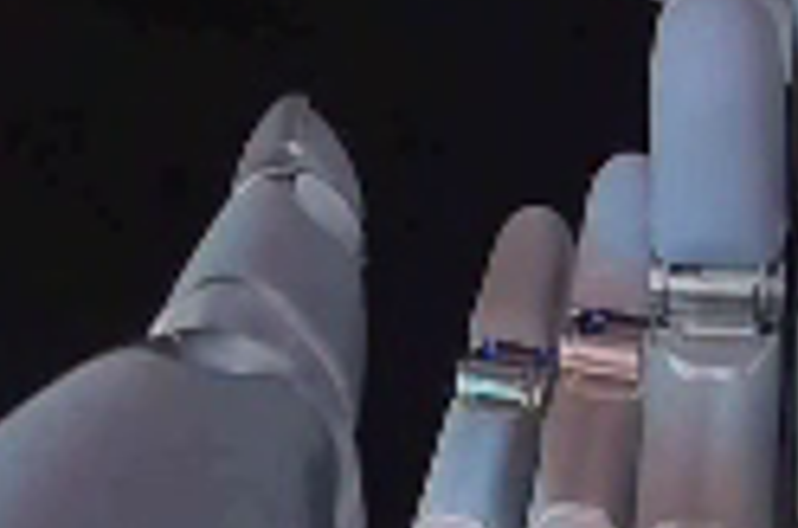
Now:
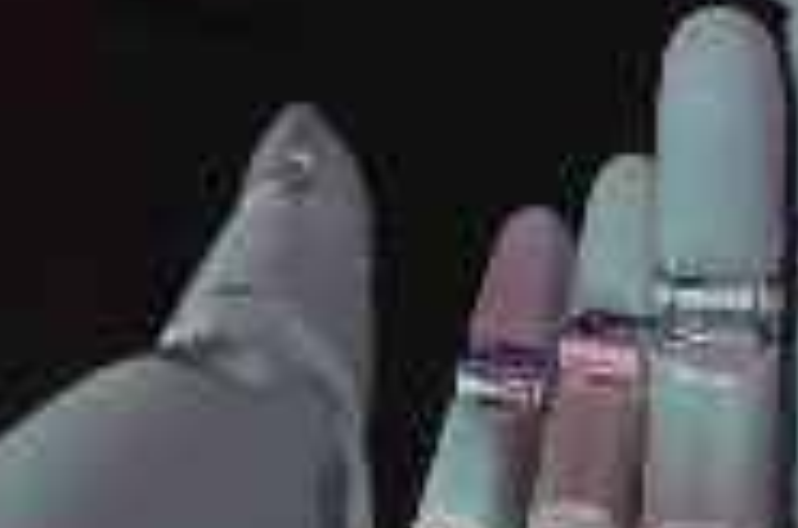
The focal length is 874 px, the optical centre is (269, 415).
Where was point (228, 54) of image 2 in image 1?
[227, 40]
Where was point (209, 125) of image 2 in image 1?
[207, 112]
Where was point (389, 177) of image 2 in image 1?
[381, 167]
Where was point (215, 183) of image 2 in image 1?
[213, 171]
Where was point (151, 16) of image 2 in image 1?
[148, 7]
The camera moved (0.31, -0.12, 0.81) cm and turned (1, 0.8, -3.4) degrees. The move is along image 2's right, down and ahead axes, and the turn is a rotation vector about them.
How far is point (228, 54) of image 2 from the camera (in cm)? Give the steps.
Same point in image 1: (227, 40)
Lens distortion: too large to triangulate
Depth by eye ≈ 72.3 cm
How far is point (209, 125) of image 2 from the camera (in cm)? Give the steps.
Same point in image 1: (207, 112)
Lens distortion: too large to triangulate
Depth by eye ≈ 70.9 cm
